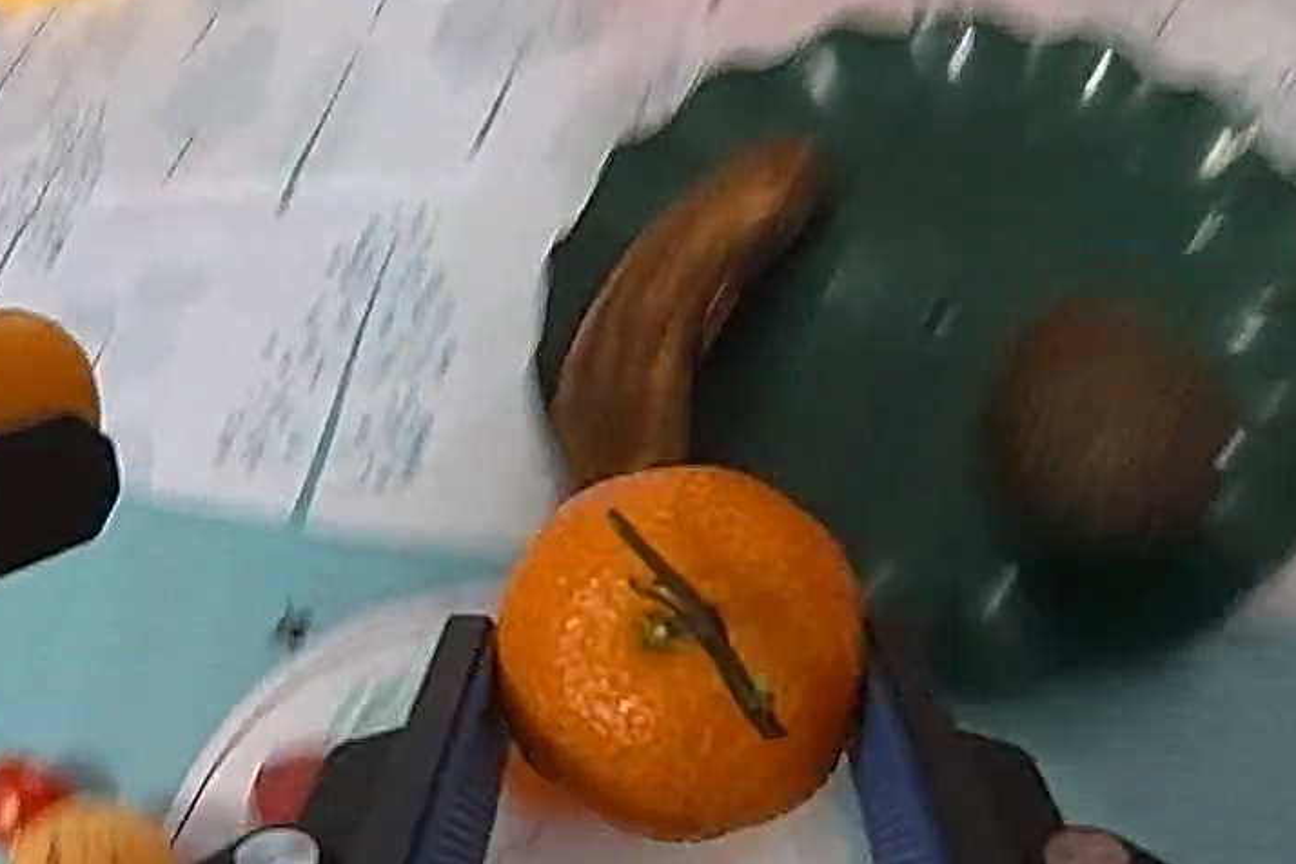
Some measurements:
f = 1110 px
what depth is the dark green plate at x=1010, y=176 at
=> 344 millimeters
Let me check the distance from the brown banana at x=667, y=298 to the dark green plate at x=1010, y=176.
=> 124 millimeters
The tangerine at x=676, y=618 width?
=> 36 millimeters
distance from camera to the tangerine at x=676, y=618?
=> 101 millimeters
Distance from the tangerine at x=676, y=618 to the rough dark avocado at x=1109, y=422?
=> 166 millimeters
